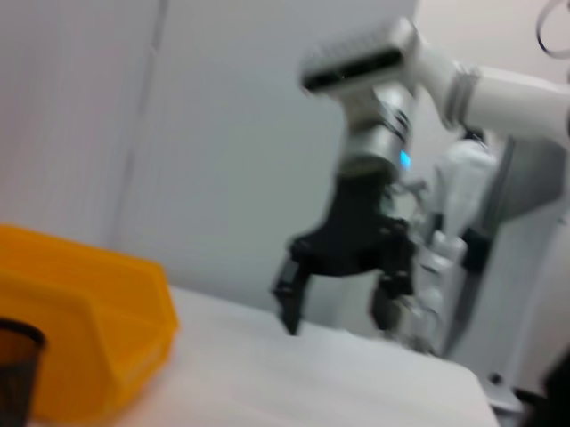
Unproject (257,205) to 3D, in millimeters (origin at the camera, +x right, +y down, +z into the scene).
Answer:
(-35, -18, 912)

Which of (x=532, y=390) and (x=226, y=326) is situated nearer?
(x=226, y=326)

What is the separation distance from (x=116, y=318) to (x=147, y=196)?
0.402m

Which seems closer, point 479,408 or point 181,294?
point 479,408

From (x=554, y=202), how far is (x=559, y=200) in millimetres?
18

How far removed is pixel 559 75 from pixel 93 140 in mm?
2421

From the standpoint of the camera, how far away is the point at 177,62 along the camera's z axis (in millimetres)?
898

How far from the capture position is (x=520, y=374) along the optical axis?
274.8cm

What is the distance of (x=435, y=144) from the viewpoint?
2.646 meters

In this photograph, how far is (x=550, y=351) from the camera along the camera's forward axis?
2715 mm

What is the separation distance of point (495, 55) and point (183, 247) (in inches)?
85.47

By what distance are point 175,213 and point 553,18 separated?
231.3cm

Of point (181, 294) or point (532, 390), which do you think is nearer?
point (181, 294)

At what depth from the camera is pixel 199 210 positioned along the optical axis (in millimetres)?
925

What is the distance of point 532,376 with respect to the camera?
8.985 feet

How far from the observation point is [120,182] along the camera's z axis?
91.8 centimetres

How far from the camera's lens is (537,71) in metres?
2.557

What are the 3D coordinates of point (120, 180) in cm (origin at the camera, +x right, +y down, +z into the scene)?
(-26.6, -6.0, 91.5)

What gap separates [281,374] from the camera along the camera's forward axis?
0.647m

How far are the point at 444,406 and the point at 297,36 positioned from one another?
1.921ft

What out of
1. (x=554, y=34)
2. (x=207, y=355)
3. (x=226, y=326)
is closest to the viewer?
(x=207, y=355)

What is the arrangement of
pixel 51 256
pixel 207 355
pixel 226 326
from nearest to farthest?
pixel 51 256 → pixel 207 355 → pixel 226 326

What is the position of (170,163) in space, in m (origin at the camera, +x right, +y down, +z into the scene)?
(-0.183, -0.089, 0.920)
